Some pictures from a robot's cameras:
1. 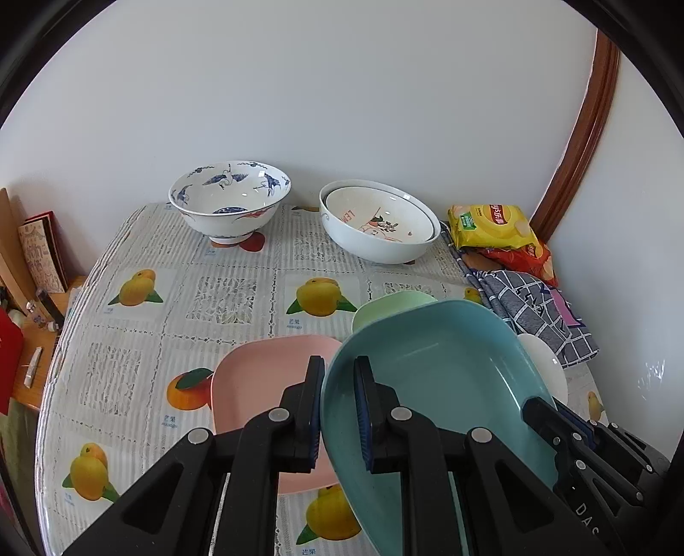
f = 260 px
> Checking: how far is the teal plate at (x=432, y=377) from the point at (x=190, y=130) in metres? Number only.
0.498
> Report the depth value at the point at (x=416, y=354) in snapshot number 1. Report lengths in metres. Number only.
0.144
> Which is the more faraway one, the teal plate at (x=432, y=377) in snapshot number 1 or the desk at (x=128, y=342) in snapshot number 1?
desk
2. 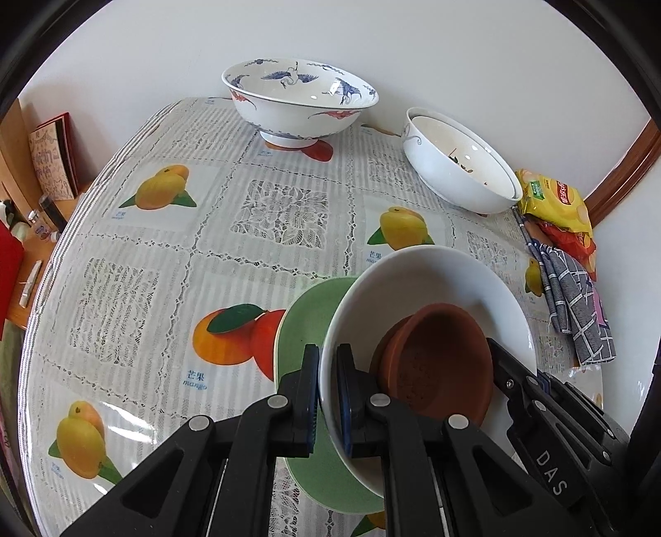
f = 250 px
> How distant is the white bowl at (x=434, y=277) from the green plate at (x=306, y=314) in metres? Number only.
0.072
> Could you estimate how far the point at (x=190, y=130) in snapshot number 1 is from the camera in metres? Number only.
0.335
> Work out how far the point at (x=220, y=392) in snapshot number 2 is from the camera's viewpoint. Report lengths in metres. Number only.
0.146
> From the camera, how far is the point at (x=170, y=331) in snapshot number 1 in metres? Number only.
0.250
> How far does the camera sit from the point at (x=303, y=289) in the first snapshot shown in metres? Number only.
0.327
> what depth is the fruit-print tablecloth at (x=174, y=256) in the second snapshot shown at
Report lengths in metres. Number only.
0.175
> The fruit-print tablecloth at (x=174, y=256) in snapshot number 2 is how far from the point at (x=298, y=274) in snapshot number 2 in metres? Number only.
0.103
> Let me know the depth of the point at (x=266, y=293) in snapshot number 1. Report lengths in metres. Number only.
0.313
